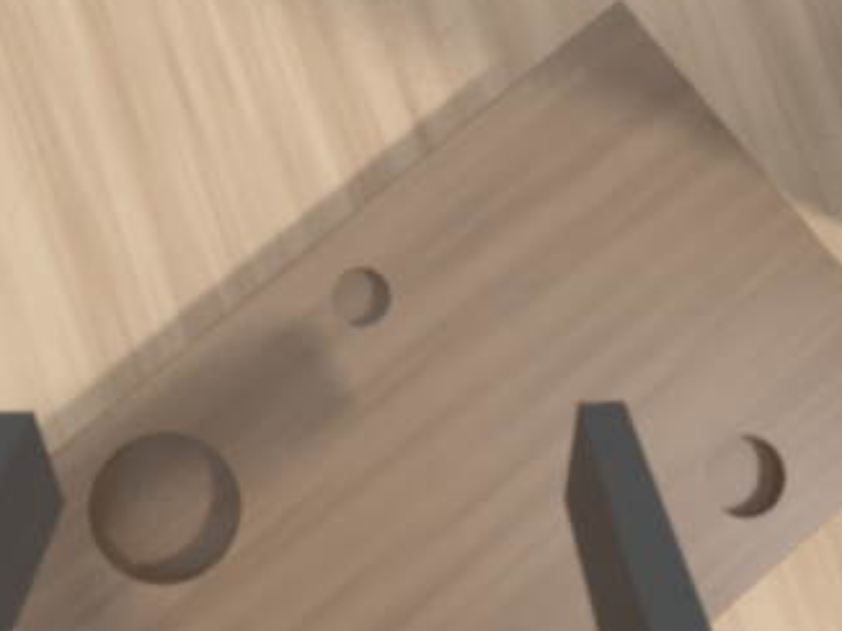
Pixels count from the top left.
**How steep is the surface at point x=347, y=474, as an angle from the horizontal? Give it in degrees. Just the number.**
0

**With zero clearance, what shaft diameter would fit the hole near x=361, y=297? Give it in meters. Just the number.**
0.011

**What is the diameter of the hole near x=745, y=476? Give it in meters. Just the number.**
0.015

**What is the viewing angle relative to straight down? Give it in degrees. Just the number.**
8

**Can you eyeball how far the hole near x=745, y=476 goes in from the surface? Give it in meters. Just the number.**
0.004

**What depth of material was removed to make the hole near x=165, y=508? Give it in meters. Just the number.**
0.008

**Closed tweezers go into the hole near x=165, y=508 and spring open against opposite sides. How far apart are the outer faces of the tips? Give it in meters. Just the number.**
0.027

